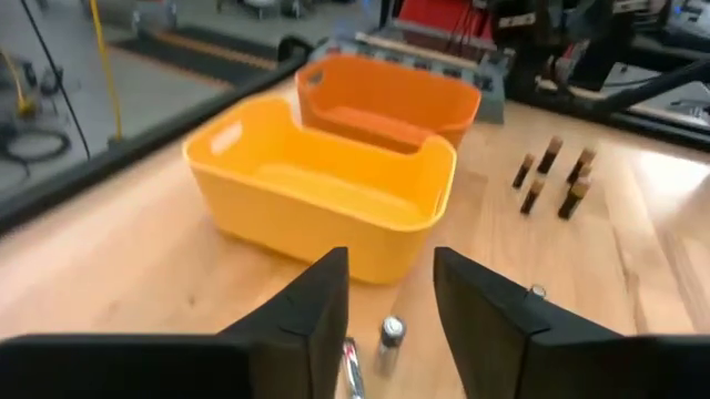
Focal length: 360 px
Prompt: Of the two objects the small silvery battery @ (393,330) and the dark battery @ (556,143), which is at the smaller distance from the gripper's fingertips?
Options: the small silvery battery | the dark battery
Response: the small silvery battery

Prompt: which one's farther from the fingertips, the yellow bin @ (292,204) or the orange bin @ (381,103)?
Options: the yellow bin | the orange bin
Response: the orange bin

